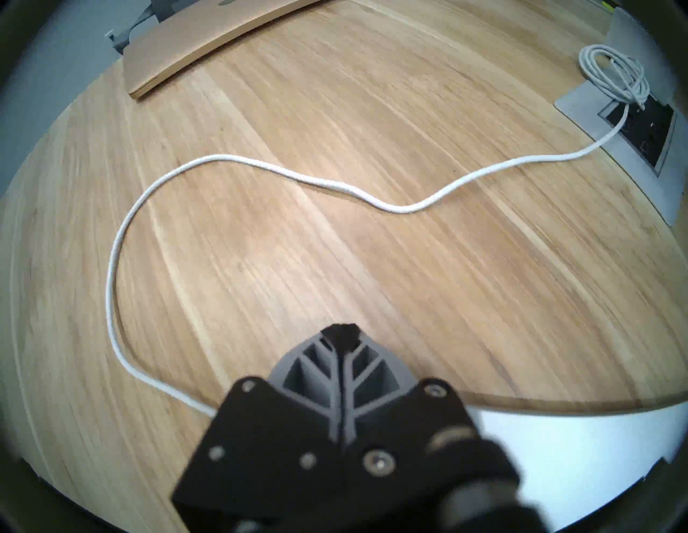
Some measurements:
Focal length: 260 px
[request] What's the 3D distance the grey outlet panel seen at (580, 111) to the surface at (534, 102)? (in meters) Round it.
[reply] 0.04 meters
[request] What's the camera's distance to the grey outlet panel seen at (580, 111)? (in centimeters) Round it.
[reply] 15 centimeters
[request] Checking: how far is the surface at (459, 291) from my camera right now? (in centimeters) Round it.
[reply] 12 centimeters
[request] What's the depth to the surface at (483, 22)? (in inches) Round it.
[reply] 8 inches
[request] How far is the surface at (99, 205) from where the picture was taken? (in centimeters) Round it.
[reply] 17 centimeters
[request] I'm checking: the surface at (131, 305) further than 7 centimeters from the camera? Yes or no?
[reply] yes
